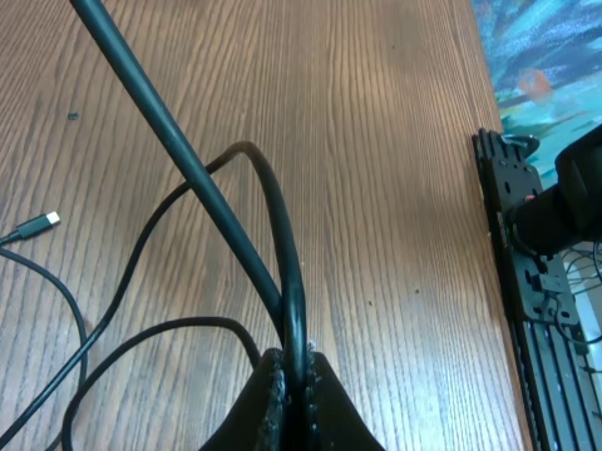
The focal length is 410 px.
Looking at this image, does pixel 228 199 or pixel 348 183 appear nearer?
pixel 228 199

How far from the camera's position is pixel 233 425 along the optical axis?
0.063 meters

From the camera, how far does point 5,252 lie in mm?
305

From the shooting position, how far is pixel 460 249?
446 mm

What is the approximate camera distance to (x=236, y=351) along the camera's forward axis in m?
0.327

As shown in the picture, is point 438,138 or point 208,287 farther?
point 438,138

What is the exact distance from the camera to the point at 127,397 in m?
0.290

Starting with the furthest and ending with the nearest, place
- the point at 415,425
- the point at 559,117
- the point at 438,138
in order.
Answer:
the point at 559,117 → the point at 438,138 → the point at 415,425

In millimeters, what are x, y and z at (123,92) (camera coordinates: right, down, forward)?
(-176, -132, 403)

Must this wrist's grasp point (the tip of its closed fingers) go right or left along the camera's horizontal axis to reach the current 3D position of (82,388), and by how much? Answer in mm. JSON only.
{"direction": "left", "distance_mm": 153}

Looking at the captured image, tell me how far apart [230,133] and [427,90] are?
0.950ft

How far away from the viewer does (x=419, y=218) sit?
0.448 metres

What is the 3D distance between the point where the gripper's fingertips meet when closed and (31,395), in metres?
0.268

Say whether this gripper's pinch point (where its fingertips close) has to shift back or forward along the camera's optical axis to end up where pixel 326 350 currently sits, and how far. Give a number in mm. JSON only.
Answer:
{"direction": "forward", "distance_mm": 255}

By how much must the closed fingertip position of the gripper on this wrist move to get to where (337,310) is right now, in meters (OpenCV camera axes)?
(0.034, 0.043, 0.275)

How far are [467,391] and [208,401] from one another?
0.234 metres

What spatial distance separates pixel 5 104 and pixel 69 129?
5.7 centimetres

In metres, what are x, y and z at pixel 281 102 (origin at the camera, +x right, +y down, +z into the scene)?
(-0.022, -0.139, 0.460)

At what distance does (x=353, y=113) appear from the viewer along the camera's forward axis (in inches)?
19.17

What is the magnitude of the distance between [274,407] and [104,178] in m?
0.342

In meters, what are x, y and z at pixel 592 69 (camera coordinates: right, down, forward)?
(0.668, -0.357, 0.924)

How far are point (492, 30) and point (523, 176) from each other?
1.737 ft

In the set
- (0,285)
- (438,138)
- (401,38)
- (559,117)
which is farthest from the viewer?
(559,117)

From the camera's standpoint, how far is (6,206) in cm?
32.2

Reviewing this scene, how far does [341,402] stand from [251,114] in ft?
1.322

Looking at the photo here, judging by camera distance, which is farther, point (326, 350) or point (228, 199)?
point (228, 199)

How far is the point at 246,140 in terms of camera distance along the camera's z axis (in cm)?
42.2
